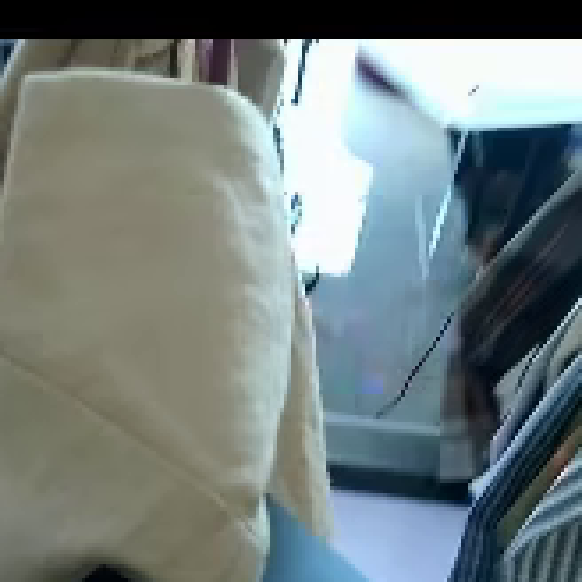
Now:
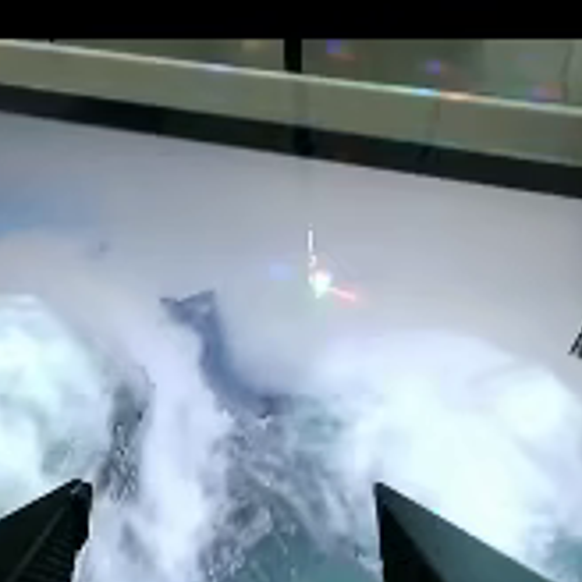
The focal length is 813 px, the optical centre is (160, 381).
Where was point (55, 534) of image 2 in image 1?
on the gripper
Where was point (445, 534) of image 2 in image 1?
on the gripper
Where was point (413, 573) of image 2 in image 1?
on the gripper
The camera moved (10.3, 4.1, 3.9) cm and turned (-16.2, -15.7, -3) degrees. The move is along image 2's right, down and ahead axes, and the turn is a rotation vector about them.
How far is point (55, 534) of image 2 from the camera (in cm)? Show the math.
Match in image 1: it moves with the camera, so can't triangulate
Depth by eye ~ 14.4 cm
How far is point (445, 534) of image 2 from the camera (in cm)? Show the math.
Match in image 1: it moves with the camera, so can't triangulate
Depth by eye ~ 13.9 cm
